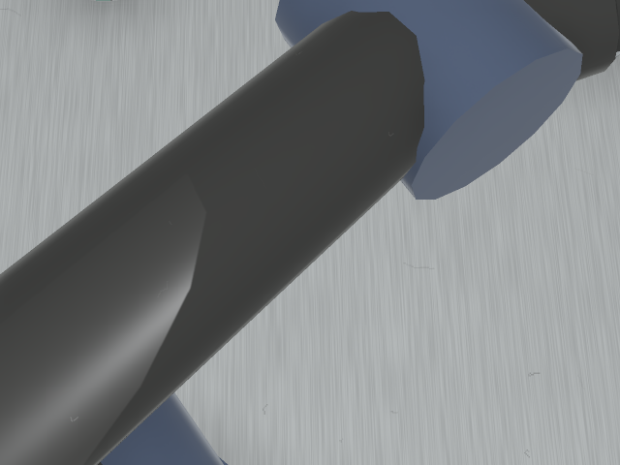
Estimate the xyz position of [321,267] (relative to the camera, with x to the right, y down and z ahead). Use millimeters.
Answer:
(7, 21, 665)

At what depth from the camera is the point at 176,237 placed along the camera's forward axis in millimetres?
364

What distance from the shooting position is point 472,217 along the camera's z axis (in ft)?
2.227

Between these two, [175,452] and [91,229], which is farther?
[175,452]

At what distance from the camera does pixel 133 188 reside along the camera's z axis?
379mm

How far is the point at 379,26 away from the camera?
0.429 meters

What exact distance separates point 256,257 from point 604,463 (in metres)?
0.323

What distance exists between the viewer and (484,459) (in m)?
0.621

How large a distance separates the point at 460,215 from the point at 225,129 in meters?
0.310

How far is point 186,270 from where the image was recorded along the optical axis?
363mm

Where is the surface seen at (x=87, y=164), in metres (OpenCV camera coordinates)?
(-0.135, -0.042, 0.691)

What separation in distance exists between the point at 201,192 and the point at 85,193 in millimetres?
323

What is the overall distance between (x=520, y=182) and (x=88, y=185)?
26.2 cm

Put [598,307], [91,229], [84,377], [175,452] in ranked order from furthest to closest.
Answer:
[598,307]
[175,452]
[91,229]
[84,377]

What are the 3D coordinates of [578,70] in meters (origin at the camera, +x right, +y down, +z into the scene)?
(0.110, -0.066, 0.462)

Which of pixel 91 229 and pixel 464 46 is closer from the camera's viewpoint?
pixel 91 229

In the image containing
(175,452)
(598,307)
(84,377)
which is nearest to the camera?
(84,377)

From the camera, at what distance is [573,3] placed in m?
0.445

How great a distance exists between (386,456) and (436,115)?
0.258m

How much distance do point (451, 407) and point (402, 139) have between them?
0.832ft

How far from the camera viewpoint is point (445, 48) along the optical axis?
0.424m

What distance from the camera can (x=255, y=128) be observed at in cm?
39.3

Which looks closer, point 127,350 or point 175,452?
point 127,350
